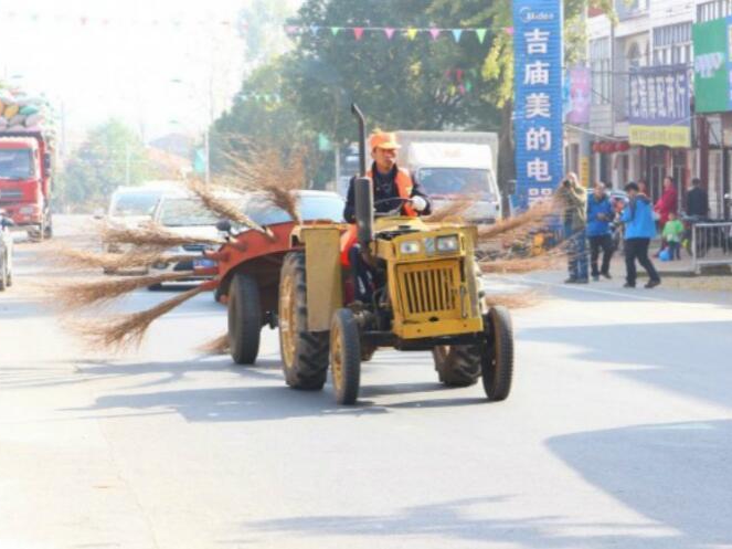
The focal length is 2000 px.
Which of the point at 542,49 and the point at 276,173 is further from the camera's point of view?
the point at 542,49

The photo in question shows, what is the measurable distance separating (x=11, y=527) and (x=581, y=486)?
2751 millimetres

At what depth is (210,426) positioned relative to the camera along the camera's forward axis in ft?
40.9

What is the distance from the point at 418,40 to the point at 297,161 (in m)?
46.7

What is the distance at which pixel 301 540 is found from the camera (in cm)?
842

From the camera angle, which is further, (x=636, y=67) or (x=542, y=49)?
(x=636, y=67)

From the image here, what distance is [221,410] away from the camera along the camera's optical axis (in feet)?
44.0

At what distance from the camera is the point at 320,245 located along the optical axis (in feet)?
46.0

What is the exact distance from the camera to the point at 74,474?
34.4ft

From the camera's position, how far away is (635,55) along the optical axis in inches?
2418

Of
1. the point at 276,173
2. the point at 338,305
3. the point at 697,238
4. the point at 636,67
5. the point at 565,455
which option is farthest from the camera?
the point at 636,67

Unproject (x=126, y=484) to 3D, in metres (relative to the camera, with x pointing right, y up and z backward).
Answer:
(-1.21, -1.06, -10.11)

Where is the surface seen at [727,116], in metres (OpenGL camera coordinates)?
(8.82, 3.86, -48.83)

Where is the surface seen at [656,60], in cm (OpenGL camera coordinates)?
(840, 620, -5780)

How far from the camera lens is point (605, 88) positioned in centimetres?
6380

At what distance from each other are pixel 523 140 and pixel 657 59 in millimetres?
16050

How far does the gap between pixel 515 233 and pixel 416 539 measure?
8228 mm

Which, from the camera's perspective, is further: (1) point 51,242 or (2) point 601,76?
(2) point 601,76

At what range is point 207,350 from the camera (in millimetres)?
17581

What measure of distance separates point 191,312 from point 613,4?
111 ft

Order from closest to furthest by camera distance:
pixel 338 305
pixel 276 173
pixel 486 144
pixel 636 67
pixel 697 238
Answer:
pixel 338 305
pixel 276 173
pixel 697 238
pixel 486 144
pixel 636 67

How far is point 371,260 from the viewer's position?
45.1ft

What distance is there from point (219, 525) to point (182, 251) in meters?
11.1
